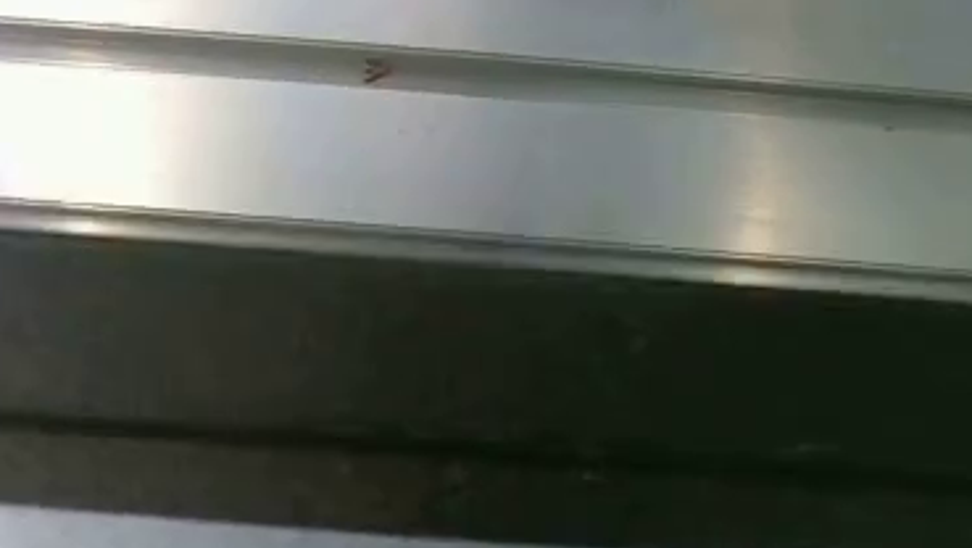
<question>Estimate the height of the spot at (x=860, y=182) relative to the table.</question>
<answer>Its height is 0.0 in.</answer>
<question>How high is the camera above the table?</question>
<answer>The camera is at 8.8 in.</answer>
